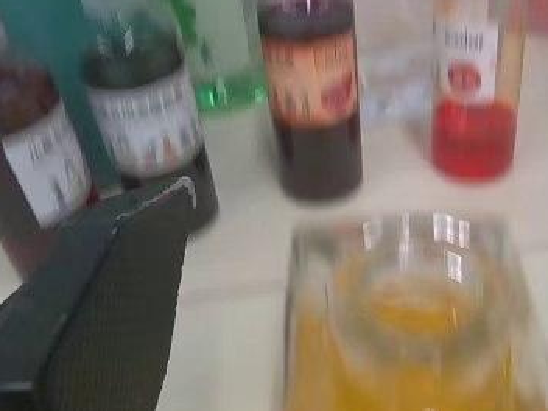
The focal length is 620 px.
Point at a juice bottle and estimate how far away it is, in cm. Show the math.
Position in the image: (478, 2)
Edges: (433, 4), (525, 5)
Span in pixels = sqrt((525 - 433)^2 + (5 - 4)^2) = 92 px
True span: about 3.7 cm
Depth = focal length * true span / span in pixels = 620 * 3.7 / 92 = 24.9 cm
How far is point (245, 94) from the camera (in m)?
0.329
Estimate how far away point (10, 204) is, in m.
0.207
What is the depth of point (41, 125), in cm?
20.3
